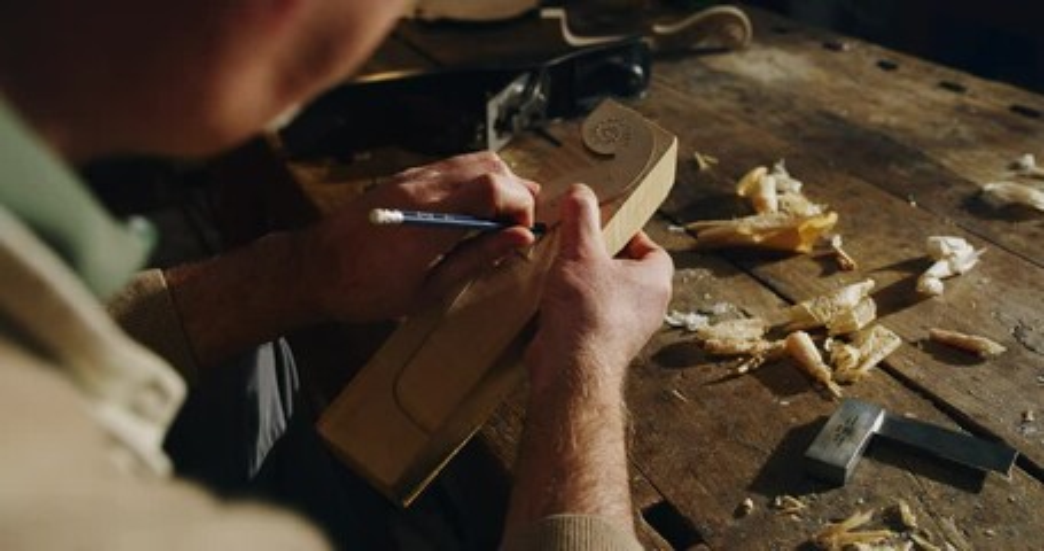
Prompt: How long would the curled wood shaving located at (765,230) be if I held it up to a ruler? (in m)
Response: around 0.104 m

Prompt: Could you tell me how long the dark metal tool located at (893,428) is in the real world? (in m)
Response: around 0.118 m

